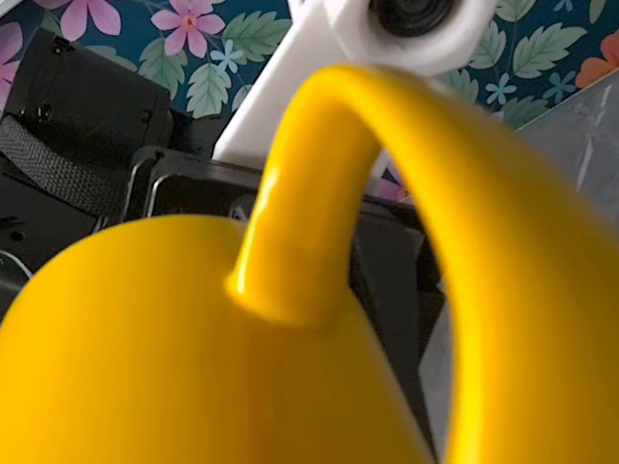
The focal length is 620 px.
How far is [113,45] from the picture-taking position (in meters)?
0.585

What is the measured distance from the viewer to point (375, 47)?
16.0 centimetres

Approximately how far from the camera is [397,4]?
6.02 inches

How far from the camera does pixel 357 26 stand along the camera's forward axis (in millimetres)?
156

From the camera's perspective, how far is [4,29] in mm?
543

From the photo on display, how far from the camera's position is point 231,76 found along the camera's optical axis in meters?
0.638

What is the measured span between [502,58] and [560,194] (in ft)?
2.337

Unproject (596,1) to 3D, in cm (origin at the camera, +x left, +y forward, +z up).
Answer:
(-28.7, 71.5, 22.7)

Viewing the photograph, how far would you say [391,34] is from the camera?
15.8 cm

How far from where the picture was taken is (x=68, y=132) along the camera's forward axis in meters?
0.220

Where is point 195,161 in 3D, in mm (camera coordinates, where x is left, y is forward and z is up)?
(34, 176, 19)

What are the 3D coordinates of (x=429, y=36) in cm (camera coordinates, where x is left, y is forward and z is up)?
(-2.7, 15.8, 4.5)

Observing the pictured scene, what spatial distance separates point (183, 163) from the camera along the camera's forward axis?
171mm
